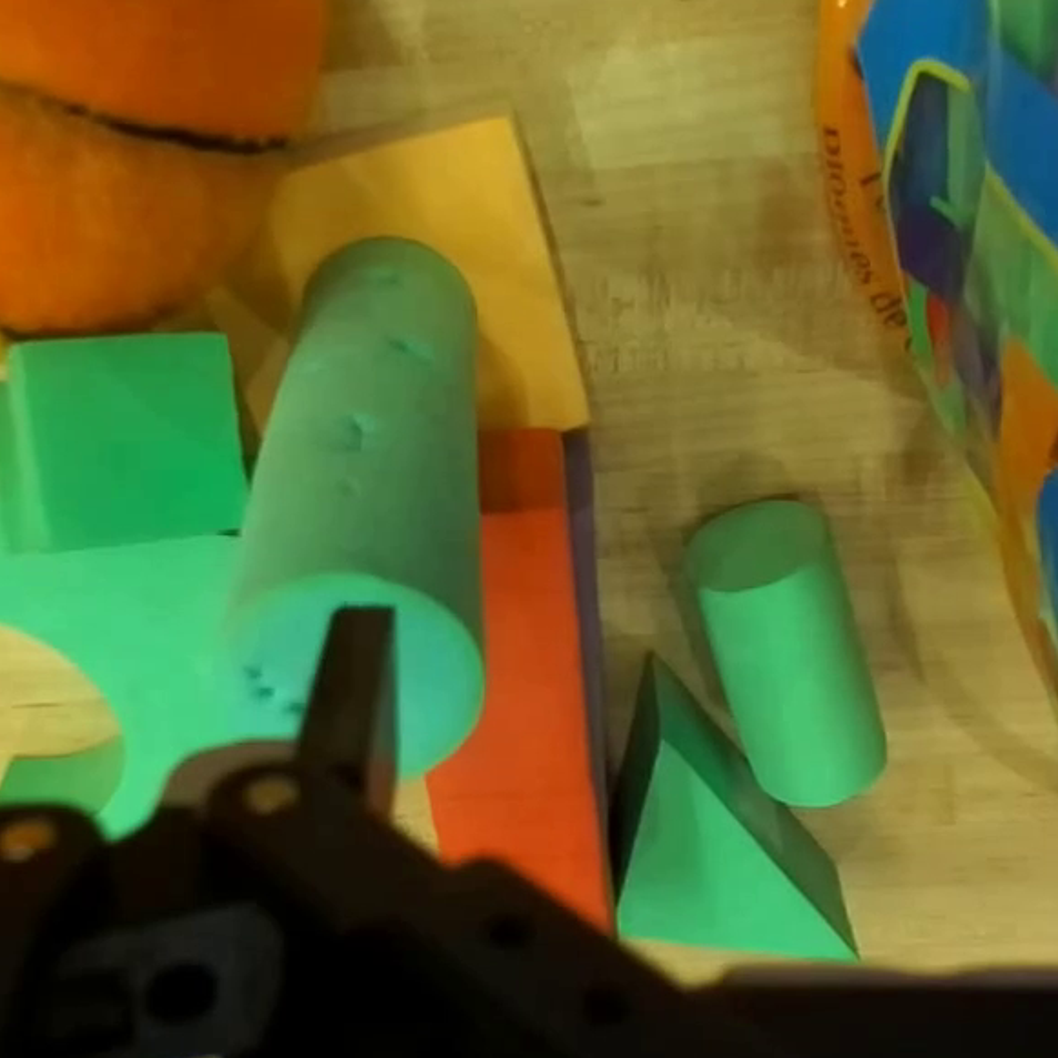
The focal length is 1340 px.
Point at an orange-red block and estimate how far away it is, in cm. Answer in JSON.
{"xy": [514, 789], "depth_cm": 29.3}
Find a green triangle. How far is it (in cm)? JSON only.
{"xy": [725, 871], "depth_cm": 35.6}
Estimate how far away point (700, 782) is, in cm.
34.0
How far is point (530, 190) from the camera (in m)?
0.28
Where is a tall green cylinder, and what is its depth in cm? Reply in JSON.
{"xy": [361, 516], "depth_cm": 18.4}
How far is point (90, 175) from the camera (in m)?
0.21
